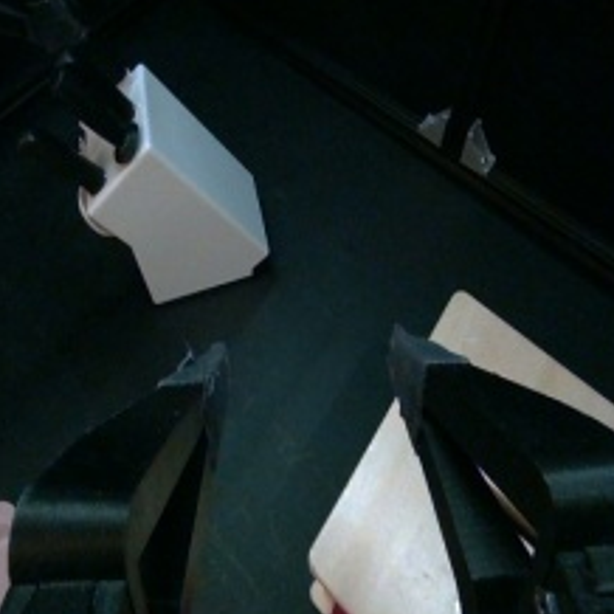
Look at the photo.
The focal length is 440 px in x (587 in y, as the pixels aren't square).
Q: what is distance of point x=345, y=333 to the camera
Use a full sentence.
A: Point x=345, y=333 has a depth from the camera of 372mm.
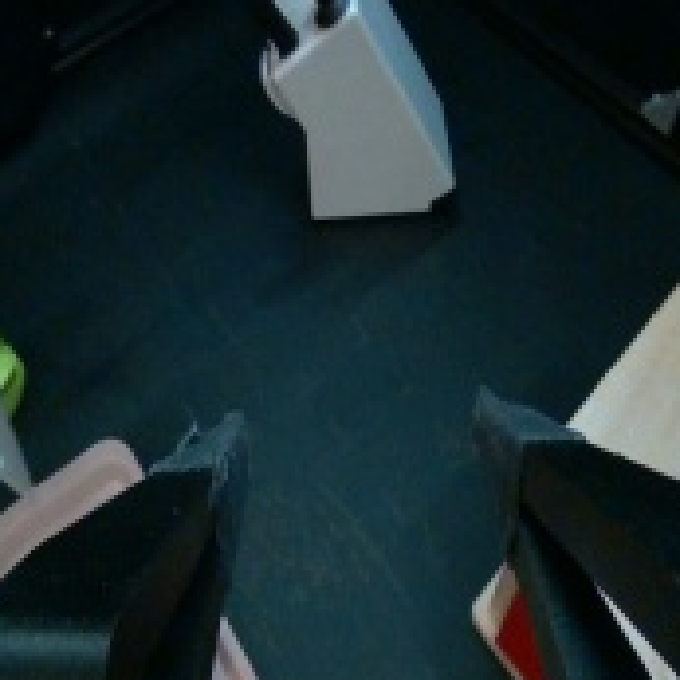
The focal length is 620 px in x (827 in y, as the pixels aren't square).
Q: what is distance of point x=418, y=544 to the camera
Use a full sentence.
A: Point x=418, y=544 has a depth from the camera of 355mm.
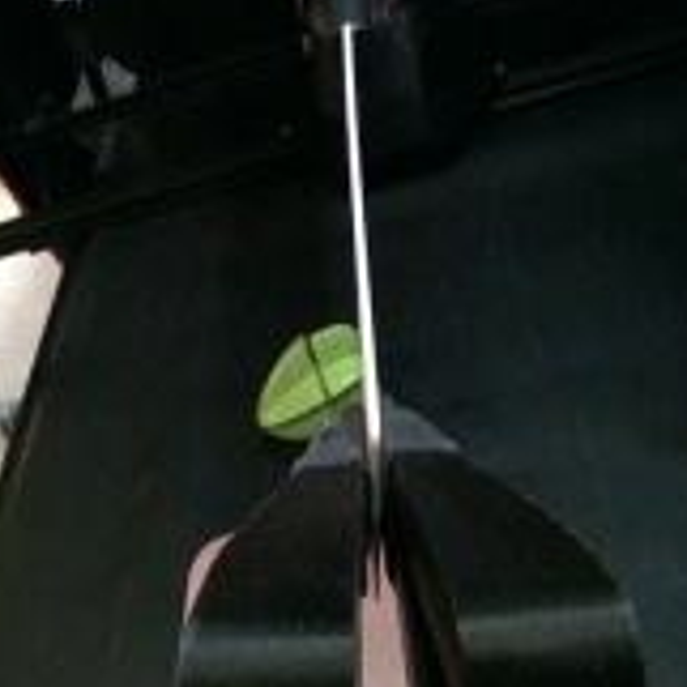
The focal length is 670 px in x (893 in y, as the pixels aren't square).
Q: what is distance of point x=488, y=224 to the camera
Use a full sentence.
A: Point x=488, y=224 has a depth from the camera of 522mm.
